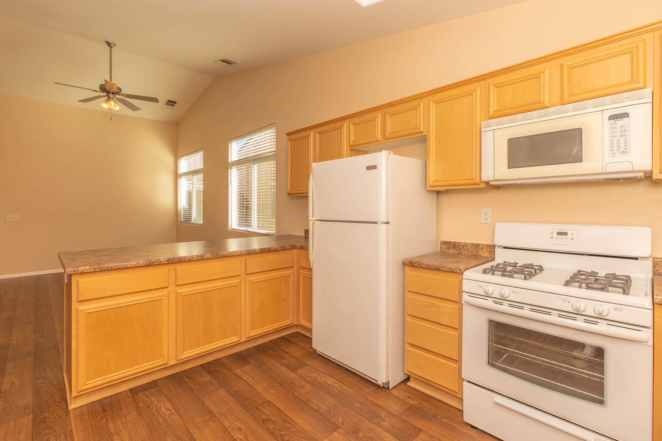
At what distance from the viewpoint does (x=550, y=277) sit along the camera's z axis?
178cm

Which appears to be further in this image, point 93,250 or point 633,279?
point 93,250

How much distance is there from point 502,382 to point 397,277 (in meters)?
0.87

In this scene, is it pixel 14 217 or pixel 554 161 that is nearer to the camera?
pixel 554 161

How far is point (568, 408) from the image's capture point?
5.08ft

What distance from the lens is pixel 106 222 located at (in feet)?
21.9

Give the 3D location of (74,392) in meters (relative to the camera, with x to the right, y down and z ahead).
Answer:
(-1.60, 1.08, 2.02)

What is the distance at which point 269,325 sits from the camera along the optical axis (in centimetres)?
305

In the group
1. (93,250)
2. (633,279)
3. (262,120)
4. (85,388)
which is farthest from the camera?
(262,120)

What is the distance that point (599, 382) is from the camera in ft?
4.89

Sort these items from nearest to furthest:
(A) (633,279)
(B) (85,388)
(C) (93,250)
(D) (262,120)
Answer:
(A) (633,279)
(B) (85,388)
(C) (93,250)
(D) (262,120)

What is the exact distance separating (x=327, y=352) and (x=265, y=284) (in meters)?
0.83

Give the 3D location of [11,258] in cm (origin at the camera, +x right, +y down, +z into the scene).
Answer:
(-561, 68, 569)

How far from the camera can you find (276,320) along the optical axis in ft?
10.2

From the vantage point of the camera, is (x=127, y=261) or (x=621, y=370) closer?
(x=621, y=370)

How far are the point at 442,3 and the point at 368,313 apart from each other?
2374 mm

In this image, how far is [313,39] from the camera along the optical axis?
11.6 feet

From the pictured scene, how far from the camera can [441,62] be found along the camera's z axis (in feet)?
8.82

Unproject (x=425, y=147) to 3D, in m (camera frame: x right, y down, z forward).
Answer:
(0.81, -0.63, 2.79)

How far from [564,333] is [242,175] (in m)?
4.88

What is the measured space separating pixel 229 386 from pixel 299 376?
0.51 metres

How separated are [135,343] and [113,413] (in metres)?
0.42

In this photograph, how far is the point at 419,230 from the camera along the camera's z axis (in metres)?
2.53
